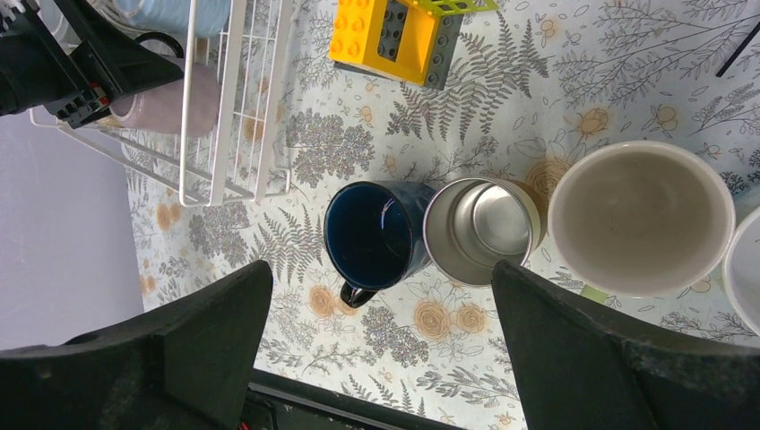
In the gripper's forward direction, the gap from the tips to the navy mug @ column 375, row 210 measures 17.0 centimeters.
